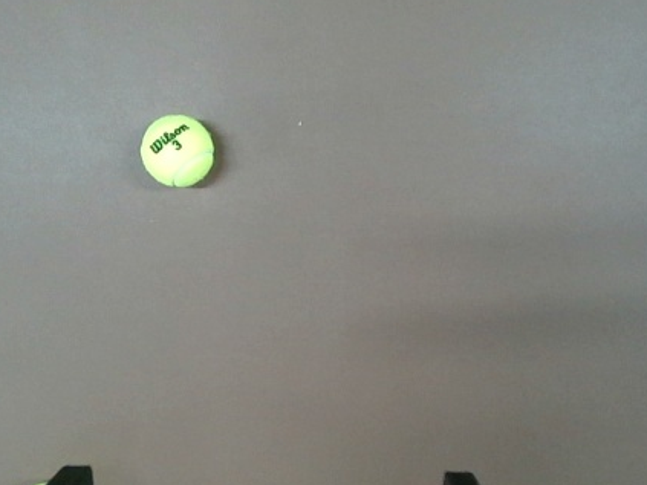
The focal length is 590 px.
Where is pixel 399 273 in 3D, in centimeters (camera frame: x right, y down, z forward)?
(8.1, 3.3, 63.4)

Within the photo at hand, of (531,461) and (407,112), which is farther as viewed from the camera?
(531,461)

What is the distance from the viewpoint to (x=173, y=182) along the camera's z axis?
57.7 cm

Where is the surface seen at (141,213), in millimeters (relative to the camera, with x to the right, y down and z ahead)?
(-191, -30, 619)

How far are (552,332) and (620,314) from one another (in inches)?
2.96

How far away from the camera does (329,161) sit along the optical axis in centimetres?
61.9

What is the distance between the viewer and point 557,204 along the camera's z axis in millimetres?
631

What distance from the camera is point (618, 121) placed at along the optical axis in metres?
0.62

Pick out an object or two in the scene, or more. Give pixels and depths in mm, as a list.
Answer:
- ball (178,150): 553 mm

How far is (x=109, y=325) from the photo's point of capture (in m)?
0.63

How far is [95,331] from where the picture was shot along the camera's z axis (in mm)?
631

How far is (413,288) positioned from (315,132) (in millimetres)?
194

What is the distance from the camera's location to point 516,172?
2.054ft

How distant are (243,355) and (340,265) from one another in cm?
14.4

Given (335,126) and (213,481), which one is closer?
(335,126)

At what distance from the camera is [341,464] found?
65.7 centimetres

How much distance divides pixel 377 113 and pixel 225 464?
417mm

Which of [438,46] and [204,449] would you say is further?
[204,449]
